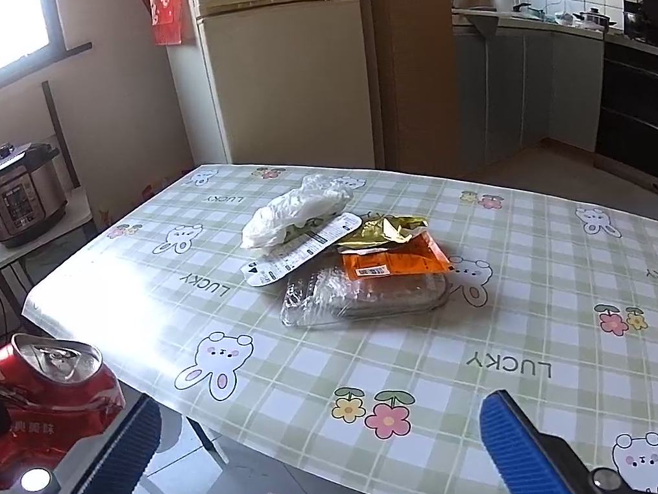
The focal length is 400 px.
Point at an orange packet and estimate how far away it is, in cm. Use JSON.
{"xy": [416, 258], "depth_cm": 45.4}
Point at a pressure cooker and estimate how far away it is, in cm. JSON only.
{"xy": [20, 196], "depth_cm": 85.0}
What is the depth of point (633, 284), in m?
0.431
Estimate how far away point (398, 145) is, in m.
1.216
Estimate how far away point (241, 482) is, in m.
0.796
